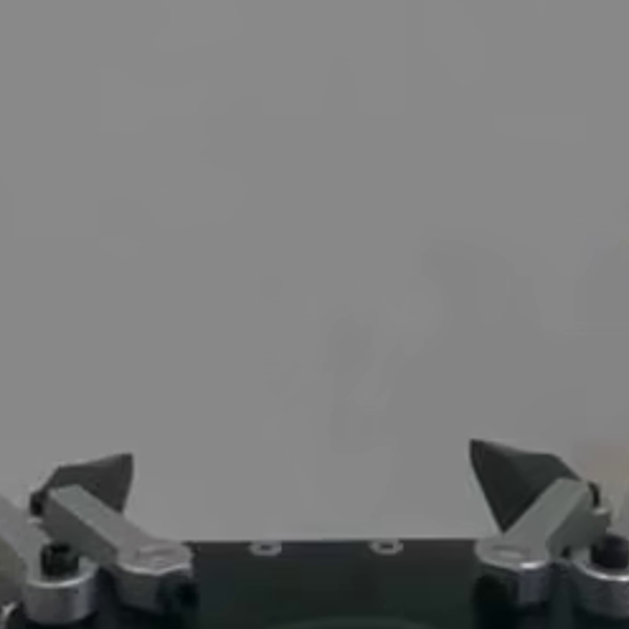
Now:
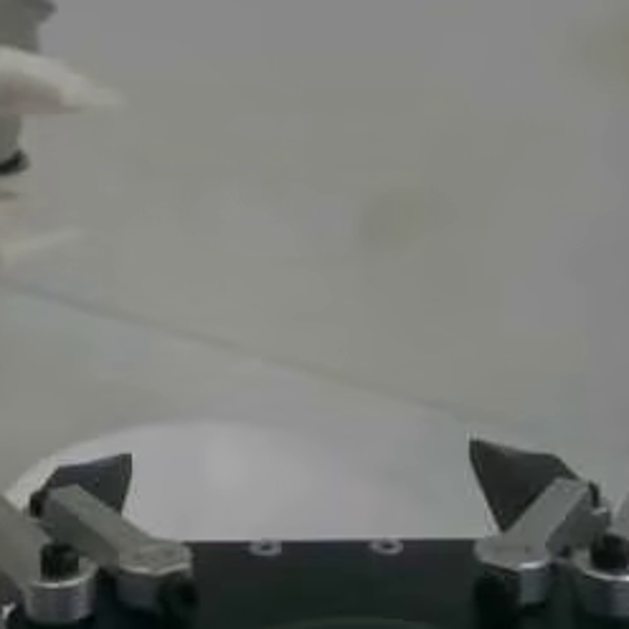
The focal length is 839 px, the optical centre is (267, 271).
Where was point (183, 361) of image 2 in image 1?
out of view
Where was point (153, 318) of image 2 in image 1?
out of view
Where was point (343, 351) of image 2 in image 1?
out of view
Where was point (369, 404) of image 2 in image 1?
out of view
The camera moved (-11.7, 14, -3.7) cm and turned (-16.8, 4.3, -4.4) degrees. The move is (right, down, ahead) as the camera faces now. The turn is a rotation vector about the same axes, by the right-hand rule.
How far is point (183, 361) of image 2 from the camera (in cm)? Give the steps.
Same point in image 1: out of view, so can't triangulate
Depth ≈ 62.5 cm
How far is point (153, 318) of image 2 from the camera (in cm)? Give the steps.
Same point in image 1: out of view, so can't triangulate
Depth ≈ 69.4 cm
